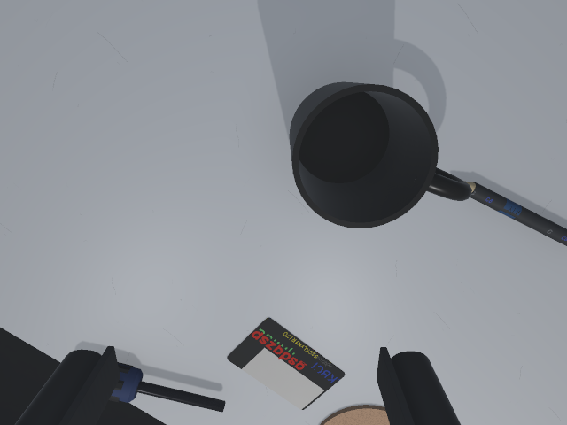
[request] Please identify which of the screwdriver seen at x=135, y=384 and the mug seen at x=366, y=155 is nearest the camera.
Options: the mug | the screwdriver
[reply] the mug
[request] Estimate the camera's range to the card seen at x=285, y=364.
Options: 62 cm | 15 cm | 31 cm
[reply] 31 cm
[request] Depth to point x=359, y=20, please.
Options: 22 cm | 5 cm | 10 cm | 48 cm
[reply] 22 cm
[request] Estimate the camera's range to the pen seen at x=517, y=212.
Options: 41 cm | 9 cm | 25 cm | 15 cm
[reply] 25 cm
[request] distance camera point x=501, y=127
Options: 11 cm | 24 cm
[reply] 24 cm
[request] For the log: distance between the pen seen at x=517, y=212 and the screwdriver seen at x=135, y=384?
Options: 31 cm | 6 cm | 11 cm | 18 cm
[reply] 31 cm
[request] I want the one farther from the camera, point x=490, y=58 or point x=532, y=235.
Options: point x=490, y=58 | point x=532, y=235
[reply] point x=532, y=235
